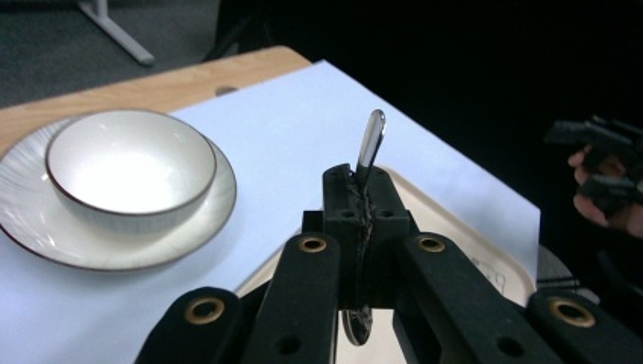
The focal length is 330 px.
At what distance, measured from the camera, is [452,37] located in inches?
40.68

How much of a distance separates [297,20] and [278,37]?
0.460 feet

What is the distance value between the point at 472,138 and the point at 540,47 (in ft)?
1.041

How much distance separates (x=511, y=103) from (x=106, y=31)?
1695 millimetres

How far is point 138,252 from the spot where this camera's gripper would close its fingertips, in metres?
0.213

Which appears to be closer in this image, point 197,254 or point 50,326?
point 50,326

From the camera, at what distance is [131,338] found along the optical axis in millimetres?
231

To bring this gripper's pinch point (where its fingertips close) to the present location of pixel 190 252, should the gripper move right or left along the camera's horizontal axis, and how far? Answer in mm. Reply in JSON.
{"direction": "left", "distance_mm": 114}

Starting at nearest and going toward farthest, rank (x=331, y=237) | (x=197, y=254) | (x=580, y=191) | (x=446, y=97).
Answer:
(x=331, y=237) < (x=197, y=254) < (x=580, y=191) < (x=446, y=97)

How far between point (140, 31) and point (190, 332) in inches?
77.84

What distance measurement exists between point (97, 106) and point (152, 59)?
4.171 feet

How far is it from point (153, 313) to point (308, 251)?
0.231 metres

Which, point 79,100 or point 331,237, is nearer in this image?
point 331,237

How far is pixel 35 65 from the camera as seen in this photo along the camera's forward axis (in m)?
1.225

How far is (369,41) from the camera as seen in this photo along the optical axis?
1.223 m

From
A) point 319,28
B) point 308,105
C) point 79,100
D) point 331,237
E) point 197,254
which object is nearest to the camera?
point 331,237

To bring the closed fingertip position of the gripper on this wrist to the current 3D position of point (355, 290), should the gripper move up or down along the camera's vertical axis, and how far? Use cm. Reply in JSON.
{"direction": "down", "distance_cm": 2.0}

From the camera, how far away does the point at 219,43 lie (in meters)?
1.515

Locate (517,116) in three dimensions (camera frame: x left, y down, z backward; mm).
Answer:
(-598, -202, -997)

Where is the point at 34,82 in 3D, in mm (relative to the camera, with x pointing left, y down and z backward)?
(1031, -358, -1172)

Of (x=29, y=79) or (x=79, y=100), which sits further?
(x=29, y=79)

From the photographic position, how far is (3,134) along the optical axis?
32.4 cm

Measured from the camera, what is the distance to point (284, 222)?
0.355 m

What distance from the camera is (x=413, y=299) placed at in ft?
0.247

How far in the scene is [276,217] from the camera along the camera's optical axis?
35.6cm

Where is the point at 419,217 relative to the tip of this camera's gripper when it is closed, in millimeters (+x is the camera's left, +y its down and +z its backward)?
(-122, 40, -330)

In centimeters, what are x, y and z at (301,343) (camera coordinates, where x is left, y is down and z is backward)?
(0.3, 2.4, -4.8)
